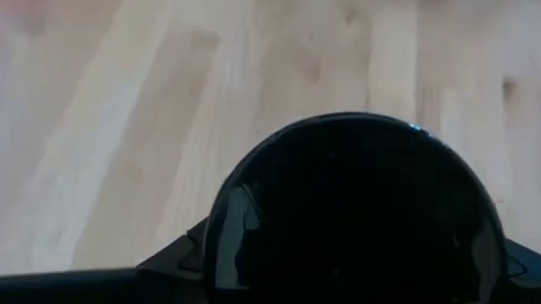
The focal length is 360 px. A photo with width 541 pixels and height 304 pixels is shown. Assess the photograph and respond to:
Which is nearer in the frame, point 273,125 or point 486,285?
point 486,285

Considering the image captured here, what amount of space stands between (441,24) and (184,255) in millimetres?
382

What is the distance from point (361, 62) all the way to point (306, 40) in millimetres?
56

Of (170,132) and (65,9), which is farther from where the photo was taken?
(65,9)

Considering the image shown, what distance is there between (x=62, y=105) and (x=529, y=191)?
0.39 m

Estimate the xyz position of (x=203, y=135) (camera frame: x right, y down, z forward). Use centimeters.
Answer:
(-5.2, -1.3, 28.4)

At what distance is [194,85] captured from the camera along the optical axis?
0.30 m

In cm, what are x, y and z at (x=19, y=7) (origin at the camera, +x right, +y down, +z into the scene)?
(-21.3, -12.3, 31.2)

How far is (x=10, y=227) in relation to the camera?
0.24 m

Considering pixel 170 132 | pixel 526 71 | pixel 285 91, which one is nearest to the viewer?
pixel 170 132

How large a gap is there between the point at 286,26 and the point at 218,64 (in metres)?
0.08

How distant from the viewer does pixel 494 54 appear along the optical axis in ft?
1.15

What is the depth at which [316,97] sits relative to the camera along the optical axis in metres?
0.31

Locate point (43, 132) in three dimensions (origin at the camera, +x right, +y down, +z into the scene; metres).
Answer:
(-0.166, -0.015, 0.272)

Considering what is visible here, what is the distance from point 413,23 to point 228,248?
35.9cm

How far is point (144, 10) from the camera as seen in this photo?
323 millimetres

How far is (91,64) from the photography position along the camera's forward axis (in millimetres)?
298

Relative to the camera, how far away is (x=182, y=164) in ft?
0.90

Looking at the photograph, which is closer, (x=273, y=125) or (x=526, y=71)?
(x=273, y=125)

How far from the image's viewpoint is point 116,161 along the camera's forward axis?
0.882 ft

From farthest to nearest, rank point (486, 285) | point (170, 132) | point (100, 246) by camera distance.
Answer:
point (170, 132) > point (100, 246) > point (486, 285)

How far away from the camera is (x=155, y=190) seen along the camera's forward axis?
0.26 metres

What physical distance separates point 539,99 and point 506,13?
11.3cm
